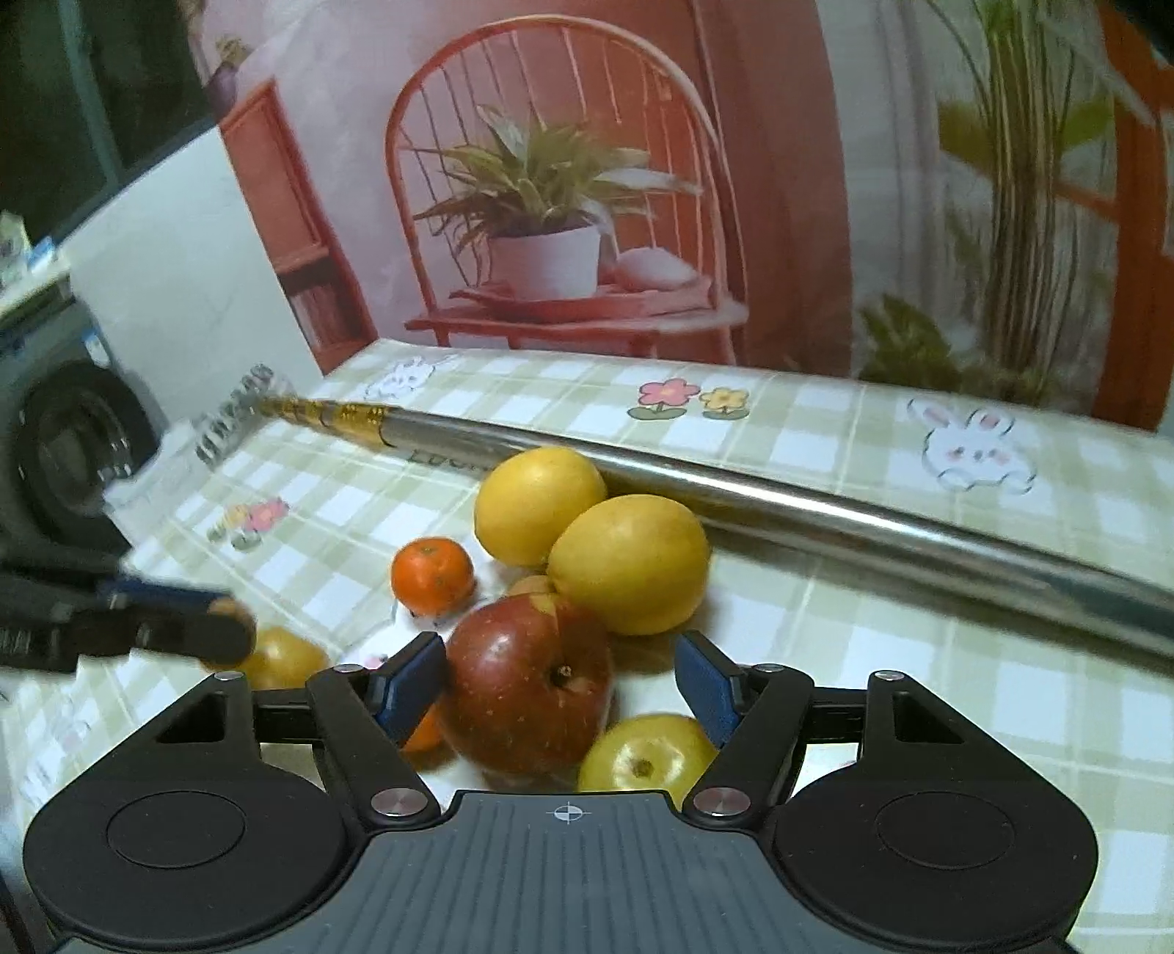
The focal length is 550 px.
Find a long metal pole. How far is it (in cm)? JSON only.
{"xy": [960, 561], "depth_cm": 17.3}
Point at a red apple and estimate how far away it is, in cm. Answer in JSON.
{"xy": [523, 704], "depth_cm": 15.1}
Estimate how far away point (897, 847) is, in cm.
4.2
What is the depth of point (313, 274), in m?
0.732
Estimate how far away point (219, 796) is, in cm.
4.9
